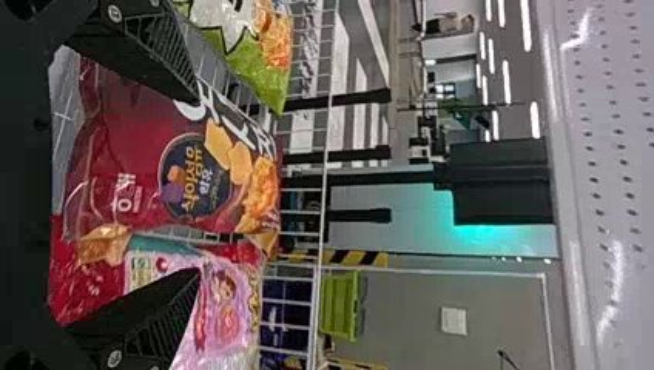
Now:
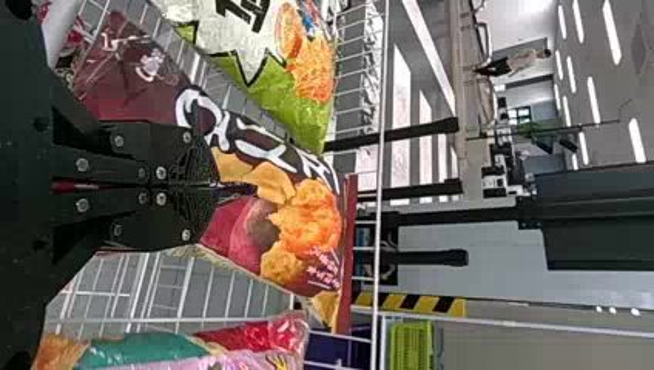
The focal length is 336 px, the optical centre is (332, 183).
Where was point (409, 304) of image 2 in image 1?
[338, 259]
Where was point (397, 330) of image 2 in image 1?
[326, 281]
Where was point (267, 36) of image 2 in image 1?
[246, 14]
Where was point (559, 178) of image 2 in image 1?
[468, 148]
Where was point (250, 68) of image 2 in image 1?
[231, 40]
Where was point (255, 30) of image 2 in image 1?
[236, 9]
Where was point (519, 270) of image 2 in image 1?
[432, 227]
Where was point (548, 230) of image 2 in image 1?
[457, 191]
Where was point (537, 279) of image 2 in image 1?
[445, 234]
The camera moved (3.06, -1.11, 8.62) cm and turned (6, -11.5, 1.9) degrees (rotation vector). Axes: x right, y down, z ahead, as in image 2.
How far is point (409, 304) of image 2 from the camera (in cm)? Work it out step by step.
Match in image 1: (338, 259)
Lens distortion: small
Corrected for the turn = (338, 259) rotated by (-6, 11.5, -1.9) degrees = (411, 298)
Disparity in y = 298 - 304 = -6 px, too small to triangulate
Estimated depth ≈ 194.3 cm
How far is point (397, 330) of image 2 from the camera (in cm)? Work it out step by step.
Match in image 1: (326, 281)
Lens distortion: small
Corrected for the turn = (326, 281) rotated by (-6, 11.5, -1.9) degrees = (399, 322)
Disparity in y = 322 - 330 = -8 px, too small to triangulate
Estimated depth ≈ 162.3 cm
